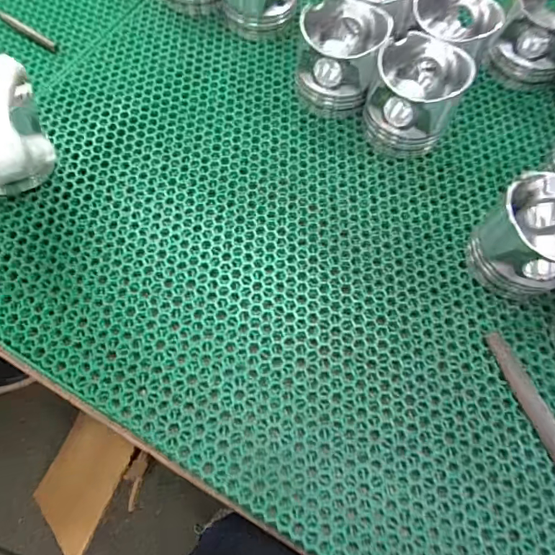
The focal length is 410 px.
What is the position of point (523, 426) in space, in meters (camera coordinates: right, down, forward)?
(0.204, 0.125, 0.334)

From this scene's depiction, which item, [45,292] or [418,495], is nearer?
[418,495]

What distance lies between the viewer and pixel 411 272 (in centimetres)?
39.9

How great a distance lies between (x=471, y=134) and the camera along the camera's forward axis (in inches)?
18.98

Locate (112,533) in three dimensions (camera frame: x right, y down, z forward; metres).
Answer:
(-0.342, 0.529, 0.770)

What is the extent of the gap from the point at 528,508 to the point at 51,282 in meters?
0.45

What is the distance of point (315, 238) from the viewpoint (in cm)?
41.1

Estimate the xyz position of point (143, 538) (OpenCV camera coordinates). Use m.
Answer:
(-0.278, 0.543, 0.776)

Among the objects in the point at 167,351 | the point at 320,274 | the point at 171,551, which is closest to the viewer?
the point at 167,351

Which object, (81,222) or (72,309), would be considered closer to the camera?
(72,309)

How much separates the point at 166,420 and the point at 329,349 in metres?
0.15

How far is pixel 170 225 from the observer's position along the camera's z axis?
1.346ft

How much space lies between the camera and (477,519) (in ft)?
0.98

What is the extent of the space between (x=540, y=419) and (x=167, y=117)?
467 millimetres

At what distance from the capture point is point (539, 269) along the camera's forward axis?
14.04 inches

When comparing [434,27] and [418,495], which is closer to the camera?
[418,495]

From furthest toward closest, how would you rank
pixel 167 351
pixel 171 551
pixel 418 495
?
pixel 171 551 > pixel 167 351 > pixel 418 495

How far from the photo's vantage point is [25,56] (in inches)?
19.90

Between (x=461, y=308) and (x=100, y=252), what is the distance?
1.118 feet

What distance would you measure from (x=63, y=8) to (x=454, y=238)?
1.775 feet

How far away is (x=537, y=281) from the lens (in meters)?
0.36

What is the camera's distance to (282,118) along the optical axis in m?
0.48

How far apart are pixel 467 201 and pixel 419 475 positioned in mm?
276
